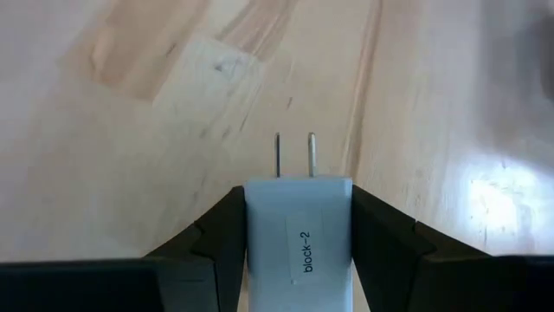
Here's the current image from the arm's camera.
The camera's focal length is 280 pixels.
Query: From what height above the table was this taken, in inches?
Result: 4.8 inches.
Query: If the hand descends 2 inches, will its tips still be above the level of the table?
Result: No.
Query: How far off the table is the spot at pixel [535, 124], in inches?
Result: 0.0 inches.
